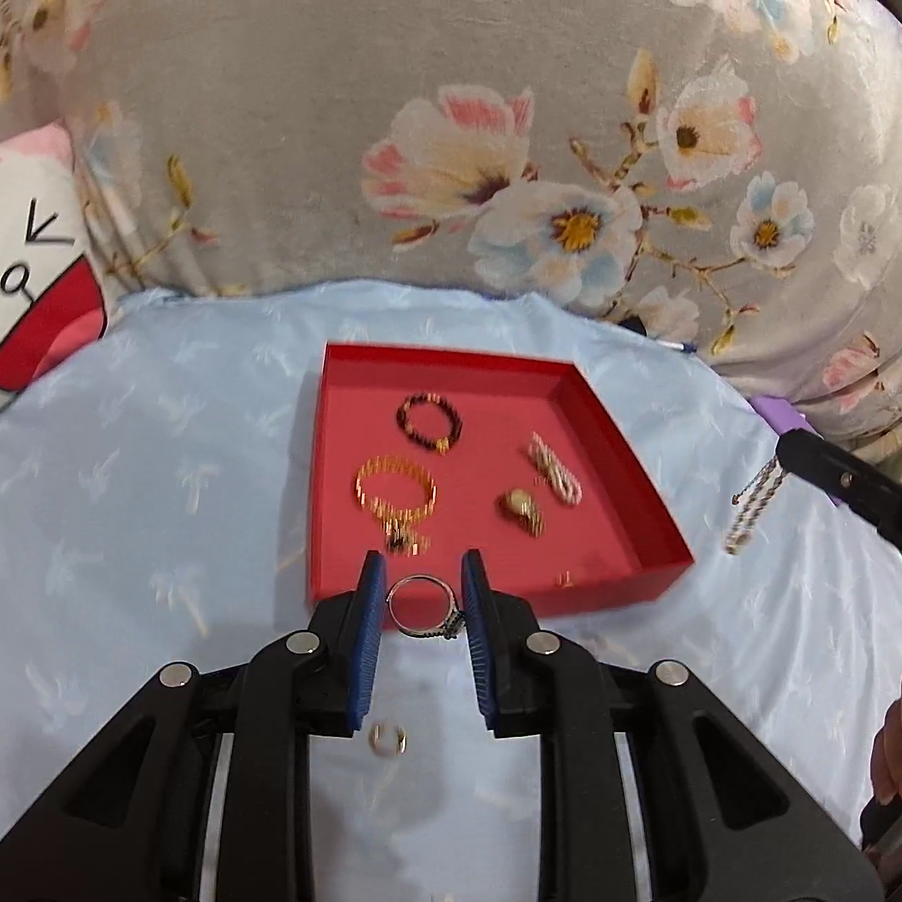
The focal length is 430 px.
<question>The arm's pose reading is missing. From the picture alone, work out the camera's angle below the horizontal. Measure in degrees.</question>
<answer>41</answer>
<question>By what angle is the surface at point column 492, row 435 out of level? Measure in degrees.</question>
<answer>2</answer>
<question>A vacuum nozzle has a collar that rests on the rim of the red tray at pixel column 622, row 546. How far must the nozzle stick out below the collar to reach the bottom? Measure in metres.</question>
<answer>0.04</answer>
